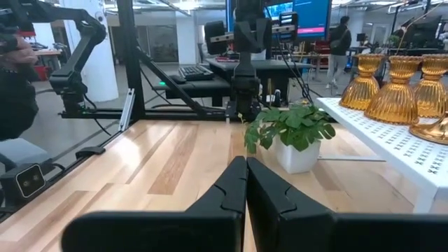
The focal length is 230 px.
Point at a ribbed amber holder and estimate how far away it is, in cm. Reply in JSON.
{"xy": [393, 106], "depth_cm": 32.6}
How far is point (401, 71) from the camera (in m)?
0.32
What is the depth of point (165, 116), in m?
0.78
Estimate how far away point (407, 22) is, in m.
3.69
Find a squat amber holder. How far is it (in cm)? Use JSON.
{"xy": [430, 89], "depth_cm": 35.3}
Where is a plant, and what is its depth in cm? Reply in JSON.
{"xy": [302, 127], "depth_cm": 39.4}
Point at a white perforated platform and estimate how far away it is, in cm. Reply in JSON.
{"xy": [417, 157], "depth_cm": 22.7}
